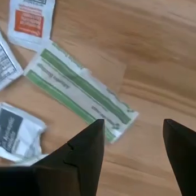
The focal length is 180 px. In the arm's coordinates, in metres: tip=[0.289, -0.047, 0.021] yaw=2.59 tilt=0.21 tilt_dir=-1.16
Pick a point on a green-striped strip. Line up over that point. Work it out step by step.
Green-striped strip: pixel (78, 90)
Where the gripper would land: (140, 108)
Gap right in the image ≈ -0.047 m
Gap up in the image ≈ 0.013 m
Image right, in the arm's axes = (cos(yaw), sin(yaw)) = (cos(2.59), sin(2.59)) = (-0.852, 0.524)
Image up, in the arm's axes = (-sin(yaw), cos(yaw)) = (-0.524, -0.852)
Move = gap right * image right + gap up * image up = -0.047 * (-0.852, 0.524) + 0.013 * (-0.524, -0.852) = (0.033, -0.036) m
Goal = tip + move = (0.289, -0.047) + (0.033, -0.036) = (0.322, -0.083) m
Distance to move = sqrt(0.033^2 + (-0.036)^2) = 0.049 m
Lined up before moving (within 0.02 m)? 0.049 >= 0.02, so no
